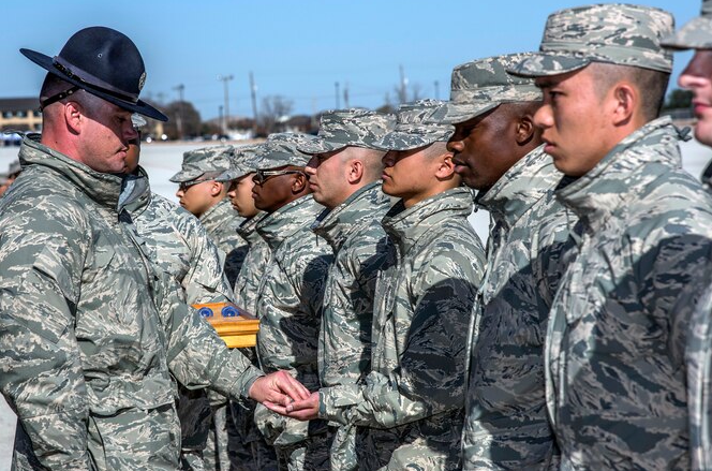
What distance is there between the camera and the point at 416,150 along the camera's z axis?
481 cm

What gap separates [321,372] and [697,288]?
3027 mm

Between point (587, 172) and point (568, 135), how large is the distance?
11 centimetres

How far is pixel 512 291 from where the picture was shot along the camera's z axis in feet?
11.7

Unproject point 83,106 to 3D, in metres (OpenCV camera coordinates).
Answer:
(-0.99, -0.47, 4.05)

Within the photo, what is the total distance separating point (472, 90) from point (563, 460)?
180cm

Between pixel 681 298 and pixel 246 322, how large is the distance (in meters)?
3.84

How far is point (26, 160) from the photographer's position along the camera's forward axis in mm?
4052

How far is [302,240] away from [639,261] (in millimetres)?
3718

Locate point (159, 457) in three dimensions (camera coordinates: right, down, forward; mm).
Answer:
(-705, 795, 4021)

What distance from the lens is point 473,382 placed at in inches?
144

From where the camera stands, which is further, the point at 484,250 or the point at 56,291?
the point at 484,250

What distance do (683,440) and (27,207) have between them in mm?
2212

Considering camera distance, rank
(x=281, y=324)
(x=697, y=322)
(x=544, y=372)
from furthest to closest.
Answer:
(x=281, y=324)
(x=544, y=372)
(x=697, y=322)

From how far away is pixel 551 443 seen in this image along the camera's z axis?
11.7 ft

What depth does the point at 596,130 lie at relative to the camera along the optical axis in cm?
303

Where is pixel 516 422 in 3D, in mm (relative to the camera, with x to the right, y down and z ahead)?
(508, 592, 3585)

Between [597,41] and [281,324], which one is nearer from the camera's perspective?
[597,41]

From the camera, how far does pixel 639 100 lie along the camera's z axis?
3.07 m

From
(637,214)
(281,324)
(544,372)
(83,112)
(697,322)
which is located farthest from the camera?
(281,324)

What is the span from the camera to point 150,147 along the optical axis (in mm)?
75373

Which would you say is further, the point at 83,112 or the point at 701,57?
the point at 83,112

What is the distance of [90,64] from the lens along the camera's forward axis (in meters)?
4.04
